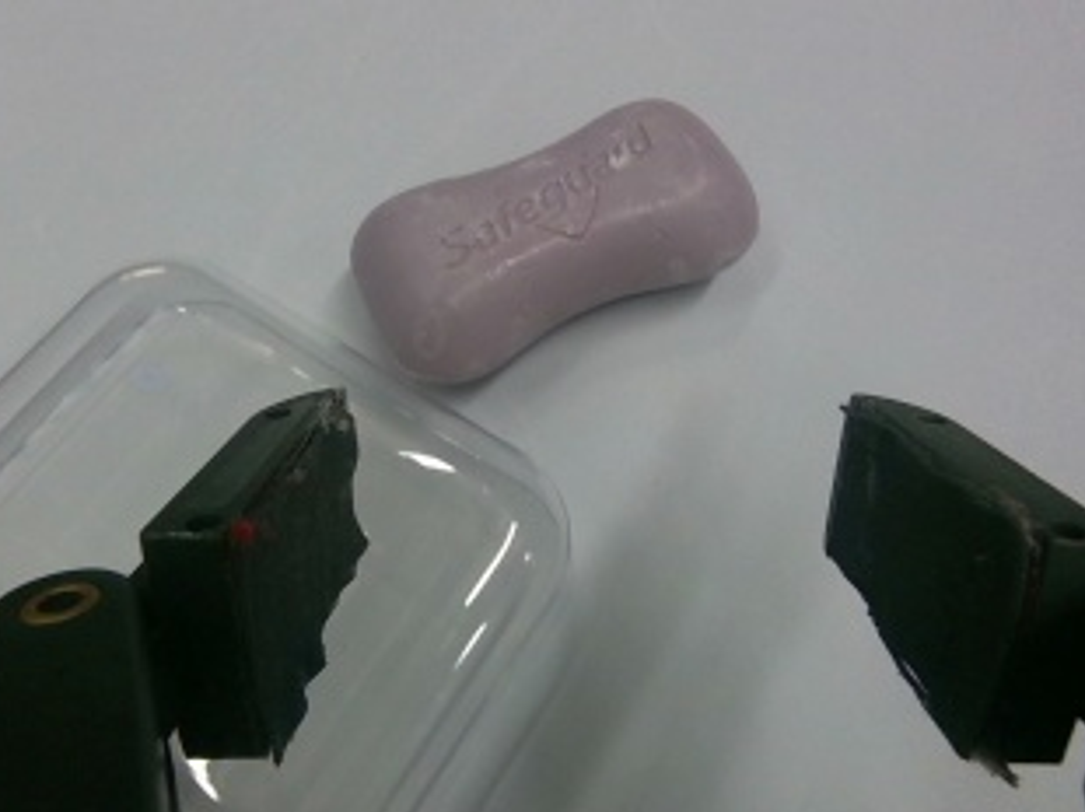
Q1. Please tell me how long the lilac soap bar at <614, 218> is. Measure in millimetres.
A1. 91 mm

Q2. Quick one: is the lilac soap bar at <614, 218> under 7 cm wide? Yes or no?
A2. yes

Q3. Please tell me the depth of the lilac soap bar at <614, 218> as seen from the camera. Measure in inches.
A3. 6.7 in

